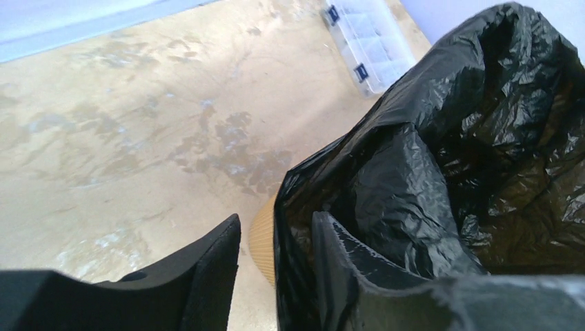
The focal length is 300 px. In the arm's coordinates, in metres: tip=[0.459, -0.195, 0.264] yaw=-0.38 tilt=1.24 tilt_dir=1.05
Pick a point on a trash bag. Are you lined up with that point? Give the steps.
Trash bag: pixel (486, 227)
Going straight down, the gripper lands at: (279, 217)
Error right in the picture ~ 0.205 m
Error up in the picture ~ 0.013 m, after correcting for the viewing angle (in raw pixels, the point is below the landing spot)
Picture right, in the arm's axes = (cos(yaw), sin(yaw)) = (cos(-0.38), sin(-0.38)) = (0.929, -0.371)
Picture up, in the arm's axes = (-sin(yaw), cos(yaw)) = (0.371, 0.929)
Move = error right * picture right + error up * picture up = 0.205 * (0.929, -0.371) + 0.013 * (0.371, 0.929) = (0.195, -0.064) m
Goal = tip + move = (0.459, -0.195) + (0.195, -0.064) = (0.654, -0.259) m
Distance to move = sqrt(0.195**2 + (-0.064)**2) = 0.205 m
Lined up (within 0.02 m)? 0.205 >= 0.02, so no
